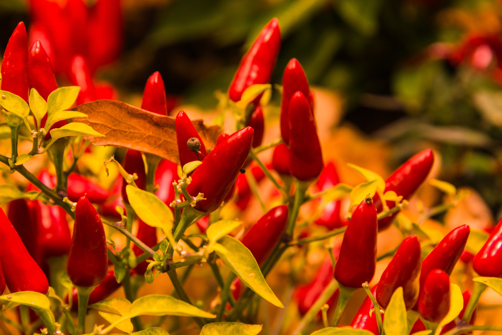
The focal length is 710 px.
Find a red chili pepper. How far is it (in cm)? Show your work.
Pixel: (87, 246)
Endpoints: (85, 196), (88, 287)
Apparent size = √((88 − 85)² + (287 − 196)²) = 91 px
Real size ≈ 3.2 cm
Distance = focal length × real size ÷ apparent size = 710 × 3.2 ÷ 91 = 25.0 cm
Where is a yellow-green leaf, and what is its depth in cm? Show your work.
Pixel: (246, 268)
Endpoints: (221, 237), (280, 307)
Apparent size = √((280 − 221)² + (307 − 237)²) = 92 px
Real size ≈ 3.1 cm
Distance = focal length × real size ÷ apparent size = 710 × 3.1 ÷ 92 = 23.9 cm
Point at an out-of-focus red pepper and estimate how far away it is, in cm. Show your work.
Pixel: (358, 247)
Endpoints: (350, 287), (368, 196)
Apparent size = √((368 − 350)² + (287 − 196)²) = 93 px
Real size ≈ 3.4 cm
Distance = focal length × real size ÷ apparent size = 710 × 3.4 ÷ 93 = 26.0 cm
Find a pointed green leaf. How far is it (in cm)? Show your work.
Pixel: (165, 307)
Endpoints: (132, 303), (215, 315)
Apparent size = √((215 − 132)² + (315 − 303)²) = 84 px
Real size ≈ 2.8 cm
Distance = focal length × real size ÷ apparent size = 710 × 2.8 ÷ 84 = 23.7 cm
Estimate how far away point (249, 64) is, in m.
0.311
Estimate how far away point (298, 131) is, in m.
0.277
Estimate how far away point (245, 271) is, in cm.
24.0
